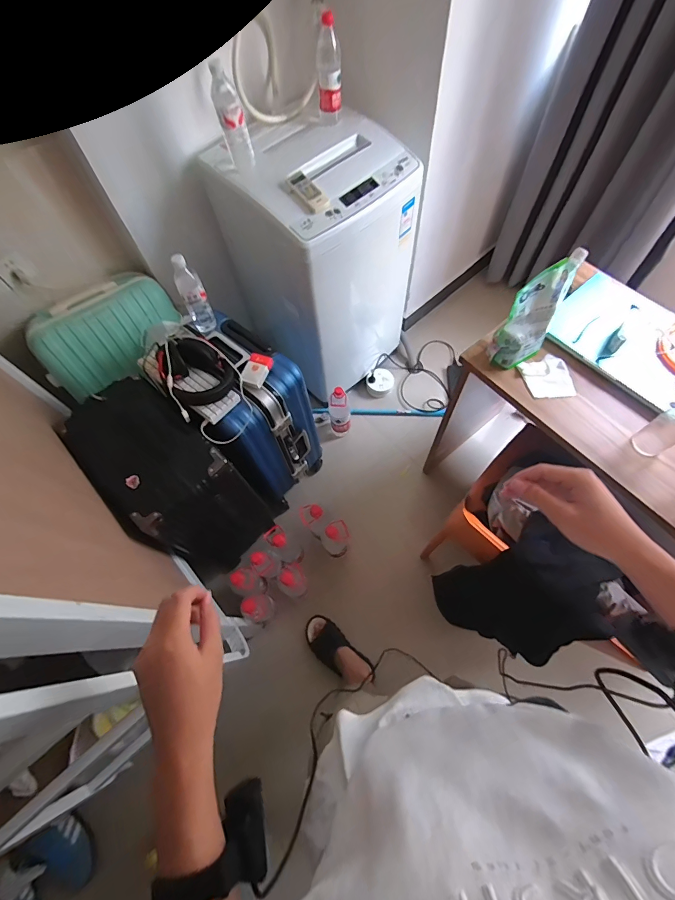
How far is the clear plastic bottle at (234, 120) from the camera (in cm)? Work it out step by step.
Opposite edges: (212, 56), (247, 169)
Real size ~ 30.5 cm
Size in the image = sqrt((247 - 212)**2 + (169 - 56)**2) = 118 px
Focal length ~ 390 px
Distance from the camera = focal length * real size / size in the image = 390 * 30.5 / 118 = 100.8 cm
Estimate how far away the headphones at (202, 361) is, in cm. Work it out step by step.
Opposite edges: (159, 371), (236, 371)
Real size ~ 20.2 cm
Size in the image = 236 - 159 = 77 px
Distance from the camera = focal length * real size / size in the image = 390 * 20.2 / 77 = 102.3 cm
